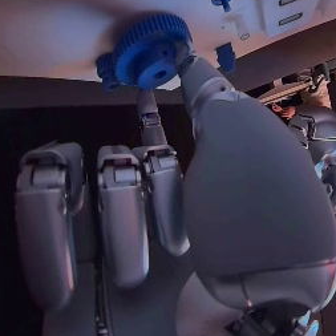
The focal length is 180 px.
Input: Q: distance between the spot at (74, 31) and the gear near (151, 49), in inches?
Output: about 2.1 inches
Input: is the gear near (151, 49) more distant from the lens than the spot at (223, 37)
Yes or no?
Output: no
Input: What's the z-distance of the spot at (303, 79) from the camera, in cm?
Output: about 114.8 centimeters
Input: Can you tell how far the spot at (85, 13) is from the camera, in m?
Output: about 0.080 meters
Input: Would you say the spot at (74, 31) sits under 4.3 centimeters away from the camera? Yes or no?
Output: no
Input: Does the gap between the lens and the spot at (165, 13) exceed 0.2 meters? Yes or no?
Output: no
